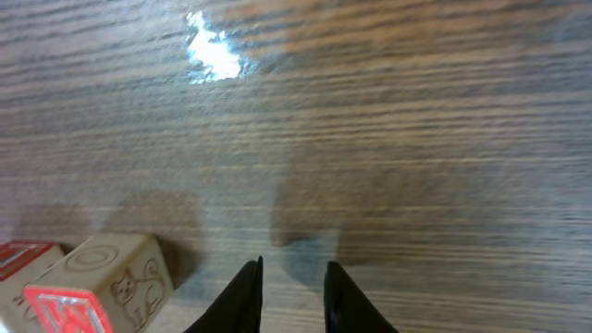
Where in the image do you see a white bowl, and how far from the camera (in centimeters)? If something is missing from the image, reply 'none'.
none
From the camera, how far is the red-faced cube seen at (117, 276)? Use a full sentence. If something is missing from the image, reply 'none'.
Looking through the camera, the red-faced cube seen at (117, 276) is about 9.8 centimetres away.
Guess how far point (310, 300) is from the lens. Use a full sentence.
Looking through the camera, point (310, 300) is about 11.3 centimetres away.
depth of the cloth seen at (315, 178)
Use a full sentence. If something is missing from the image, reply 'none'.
none
